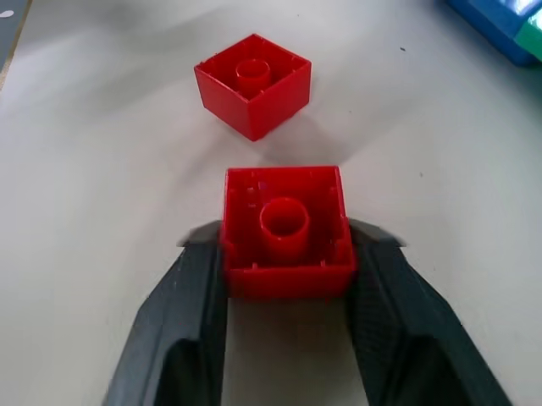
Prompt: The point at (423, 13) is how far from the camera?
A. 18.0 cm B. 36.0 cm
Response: A

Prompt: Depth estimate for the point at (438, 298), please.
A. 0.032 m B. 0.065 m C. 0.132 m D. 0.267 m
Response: B

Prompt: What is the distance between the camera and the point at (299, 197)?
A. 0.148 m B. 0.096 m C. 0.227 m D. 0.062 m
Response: B

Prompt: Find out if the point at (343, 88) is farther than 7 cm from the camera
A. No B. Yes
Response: B

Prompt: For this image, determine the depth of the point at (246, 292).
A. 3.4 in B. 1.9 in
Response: A

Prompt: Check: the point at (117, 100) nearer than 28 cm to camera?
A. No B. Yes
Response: B

